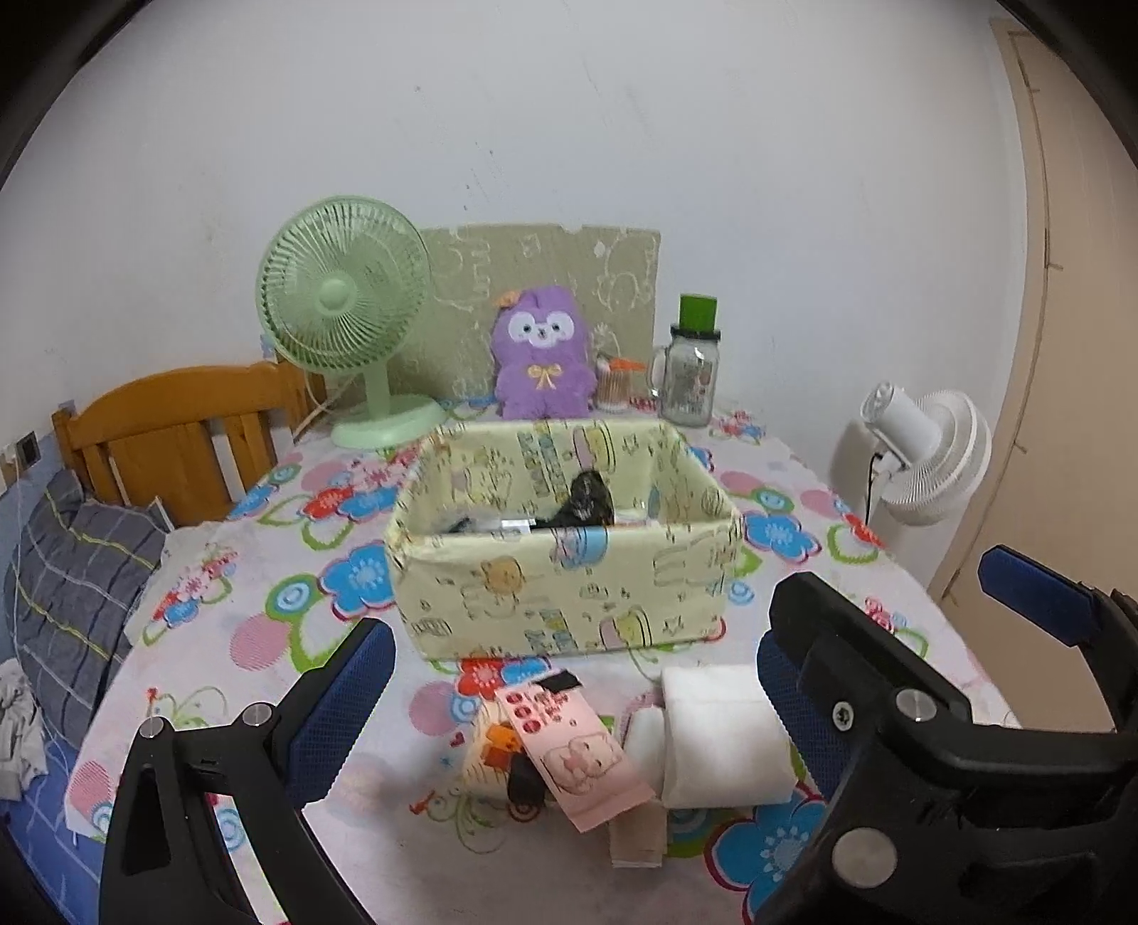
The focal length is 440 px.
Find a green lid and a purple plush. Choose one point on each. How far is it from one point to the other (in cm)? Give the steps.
Green lid: pixel (697, 309), depth ≈ 53.2 cm
Purple plush: pixel (539, 341), depth ≈ 56.2 cm
Difference in the image plane ≈ 21.5 cm
Depth difference = 56.2 - 53.2 = 3.0 cm
Total distance = √(difference in the image plane² + depth difference²) = √(21.5² + 3.0²) = 21.7 cm
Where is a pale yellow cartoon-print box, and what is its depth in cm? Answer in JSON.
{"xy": [543, 592], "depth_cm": 22.7}
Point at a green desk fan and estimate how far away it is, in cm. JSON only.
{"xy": [346, 274], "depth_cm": 37.8}
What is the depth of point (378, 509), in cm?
41.0
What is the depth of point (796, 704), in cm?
7.2
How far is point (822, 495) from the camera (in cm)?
45.1
